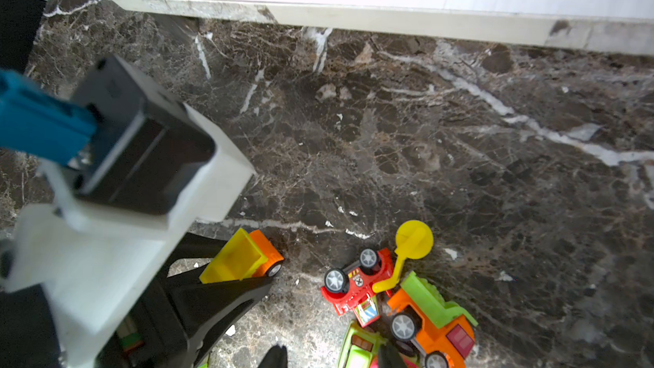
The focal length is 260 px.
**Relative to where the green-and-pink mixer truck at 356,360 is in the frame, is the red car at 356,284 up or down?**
Up.

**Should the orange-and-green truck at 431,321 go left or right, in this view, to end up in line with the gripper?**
Left.

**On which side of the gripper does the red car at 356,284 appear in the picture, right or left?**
Right.

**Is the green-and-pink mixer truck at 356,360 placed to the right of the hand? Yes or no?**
Yes.

